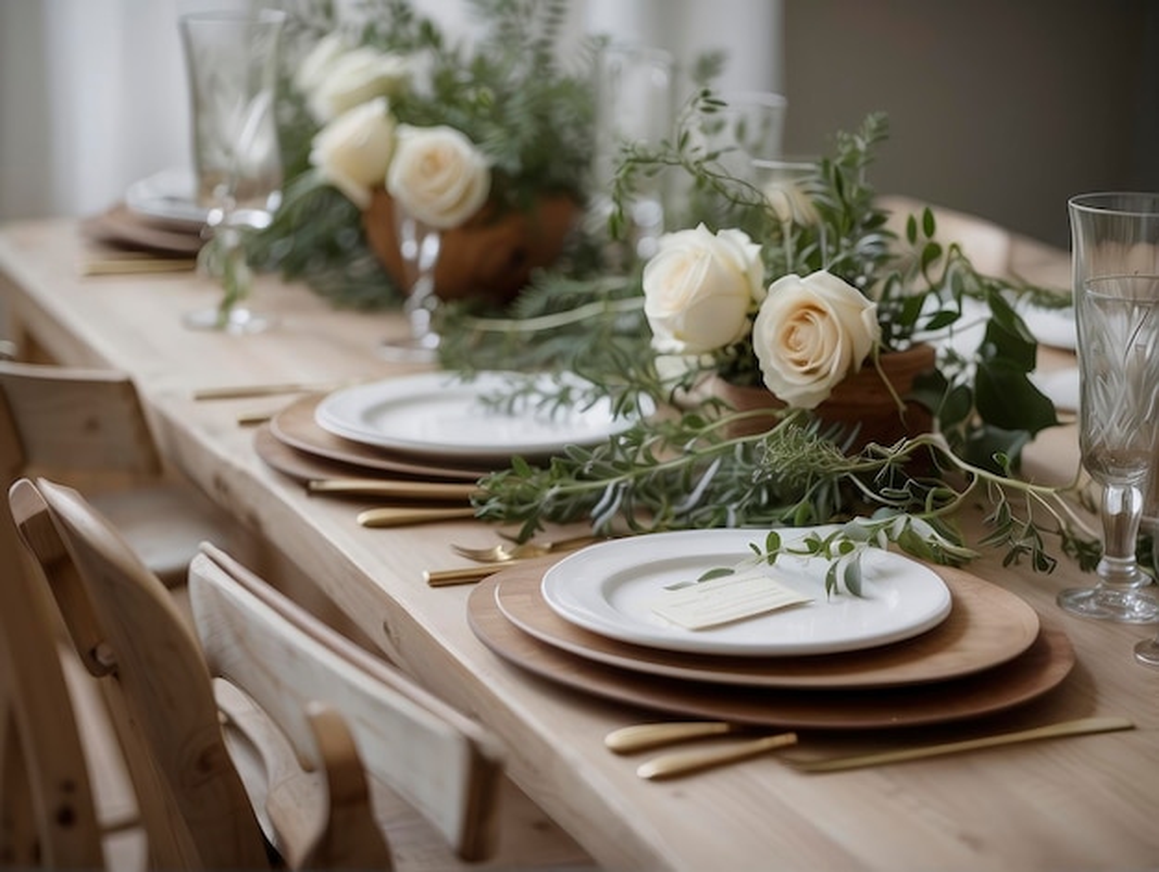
Let me know the length of the white dinner plate @ column 784, row 632. Report lengths in feet. 0.7 ft.
What's the physical length of the stemmed glass @ column 232, row 147 in feet? 0.9 ft.
Please, the length of the stacked plate setting @ column 774, row 652 in feet? 1.0 ft.
Looking at the picture, what's the actual width of the stemmed glass @ column 232, row 147 in feet? 0.2 ft.
